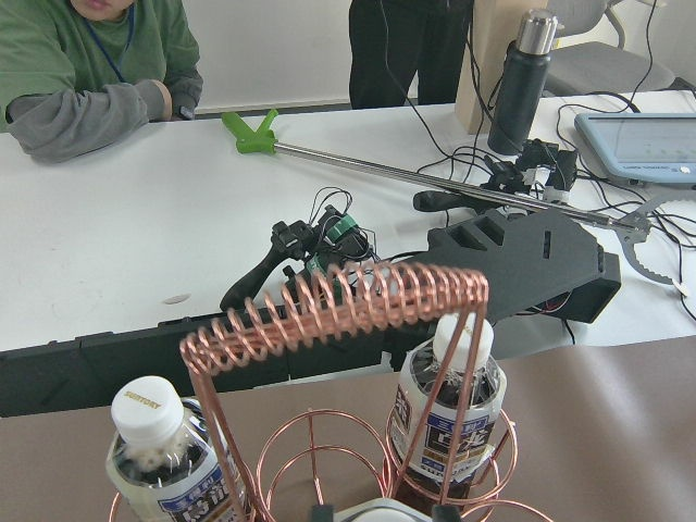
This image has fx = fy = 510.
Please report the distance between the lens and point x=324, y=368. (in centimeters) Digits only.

56.0

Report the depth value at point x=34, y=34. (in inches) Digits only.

34.6

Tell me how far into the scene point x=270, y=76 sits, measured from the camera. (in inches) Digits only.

88.3

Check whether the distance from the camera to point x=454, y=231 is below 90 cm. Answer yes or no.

yes

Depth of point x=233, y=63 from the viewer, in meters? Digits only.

2.177

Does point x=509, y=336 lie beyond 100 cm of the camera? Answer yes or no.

no

